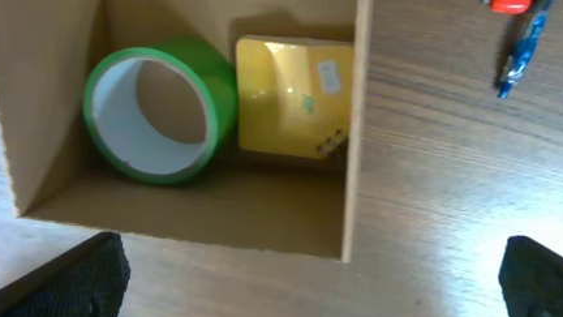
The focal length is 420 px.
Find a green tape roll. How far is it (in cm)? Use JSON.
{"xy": [158, 159], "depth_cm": 29.3}
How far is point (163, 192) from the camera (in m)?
0.27
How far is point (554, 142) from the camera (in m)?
0.28
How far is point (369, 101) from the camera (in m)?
0.29
